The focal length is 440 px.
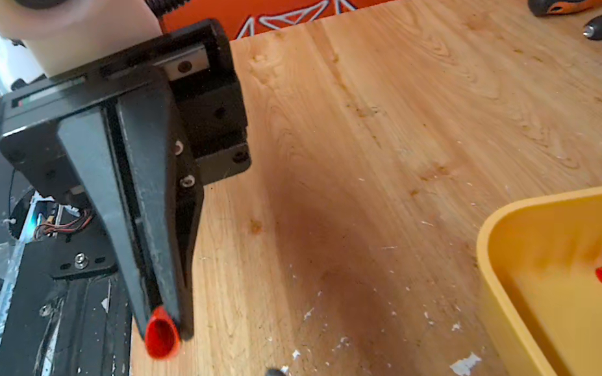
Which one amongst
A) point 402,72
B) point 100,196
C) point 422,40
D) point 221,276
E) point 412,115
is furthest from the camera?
point 422,40

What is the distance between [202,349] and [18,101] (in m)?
0.241

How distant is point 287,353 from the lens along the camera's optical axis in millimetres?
341

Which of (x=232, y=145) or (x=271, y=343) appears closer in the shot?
(x=232, y=145)

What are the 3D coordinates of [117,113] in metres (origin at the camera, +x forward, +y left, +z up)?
(0.154, 0.070, 0.026)

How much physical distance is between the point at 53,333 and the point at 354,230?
0.275 meters

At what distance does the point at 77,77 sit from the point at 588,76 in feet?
1.750

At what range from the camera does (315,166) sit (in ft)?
1.546

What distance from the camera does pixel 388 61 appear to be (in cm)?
59.2

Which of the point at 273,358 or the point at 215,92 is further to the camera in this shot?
the point at 273,358

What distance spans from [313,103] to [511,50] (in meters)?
0.228

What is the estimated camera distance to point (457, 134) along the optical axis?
0.493m

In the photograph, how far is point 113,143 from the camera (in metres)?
0.149

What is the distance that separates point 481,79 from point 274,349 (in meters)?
0.370

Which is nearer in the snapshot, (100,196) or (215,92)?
(100,196)

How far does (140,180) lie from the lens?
0.143 m

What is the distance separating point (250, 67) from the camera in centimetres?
61.0

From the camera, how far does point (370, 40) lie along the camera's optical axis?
0.627m

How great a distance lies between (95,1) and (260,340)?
11.11 inches

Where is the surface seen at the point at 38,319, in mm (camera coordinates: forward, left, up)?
(350, 231, -112)

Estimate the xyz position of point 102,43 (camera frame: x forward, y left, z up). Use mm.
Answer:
(157, 78, 54)

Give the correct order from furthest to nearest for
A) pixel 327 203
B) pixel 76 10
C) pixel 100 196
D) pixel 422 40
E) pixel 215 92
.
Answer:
pixel 422 40, pixel 327 203, pixel 215 92, pixel 100 196, pixel 76 10

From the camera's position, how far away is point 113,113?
0.154m
